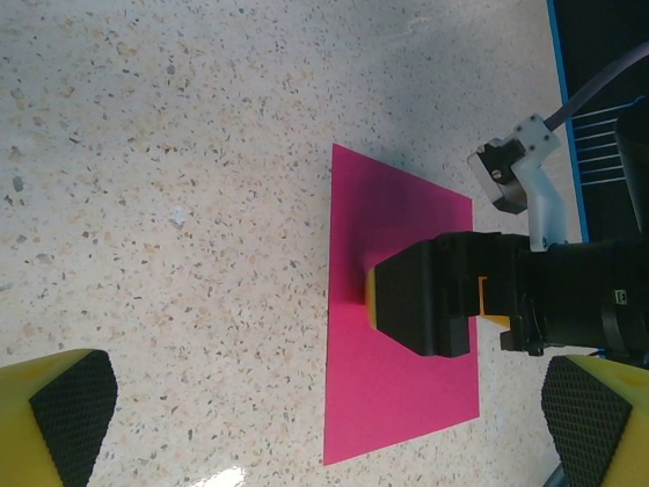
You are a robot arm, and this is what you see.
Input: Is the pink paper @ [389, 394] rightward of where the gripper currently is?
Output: yes
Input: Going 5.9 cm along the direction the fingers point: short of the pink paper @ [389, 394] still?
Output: yes
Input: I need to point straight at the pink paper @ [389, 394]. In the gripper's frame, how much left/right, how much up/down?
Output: right 4.1 cm, then down 17.3 cm
